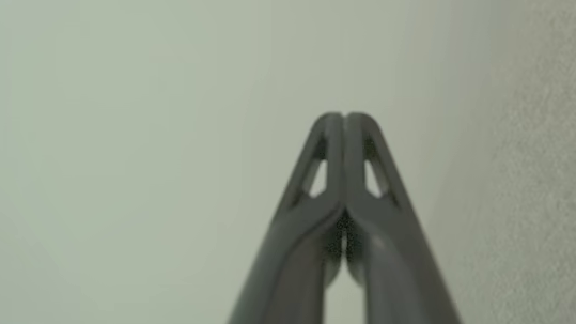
Find the real distance, not the image one, between point 514,294 and point 151,43. Approx. 63.5 cm
Estimate depth: point 353,143. Approx. 9.0 cm
From where this photo was taken, how far away is point 514,294? Approx. 29.6 cm
Okay, point 229,133 versus point 520,105: which one's closer to the camera? Point 520,105
Tell me the distance from the viewpoint to point 156,280. Approx. 116.3 cm
How far is point 16,271 from me, looking through this camera? Approx. 120.1 cm
Estimate how far point 520,105 lies from point 156,280 in the physical scene. Approx. 98.5 cm
Depth estimate for point 151,43, please. Approx. 77.9 cm
